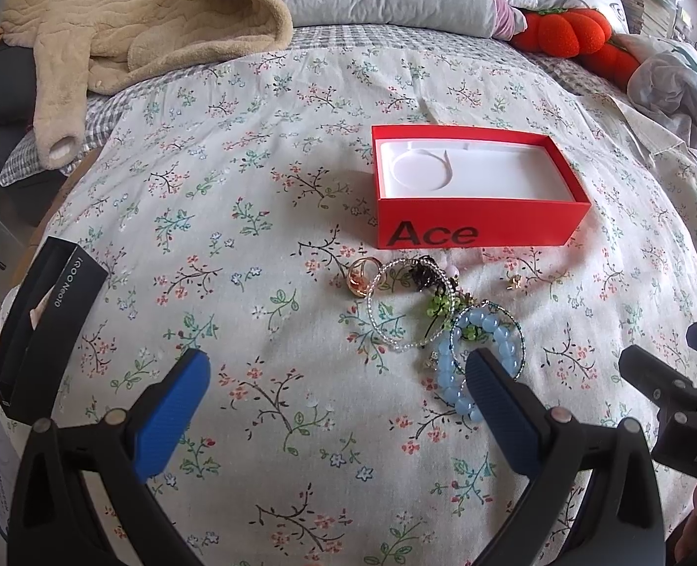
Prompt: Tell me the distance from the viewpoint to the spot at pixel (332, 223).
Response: 0.246 m

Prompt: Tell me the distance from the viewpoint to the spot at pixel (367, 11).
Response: 0.479 m

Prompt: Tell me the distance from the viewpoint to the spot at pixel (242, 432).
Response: 0.163 m

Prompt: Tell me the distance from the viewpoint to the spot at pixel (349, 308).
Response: 0.210 m

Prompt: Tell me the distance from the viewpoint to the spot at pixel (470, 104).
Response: 0.364 m

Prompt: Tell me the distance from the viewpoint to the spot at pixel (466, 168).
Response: 0.231 m

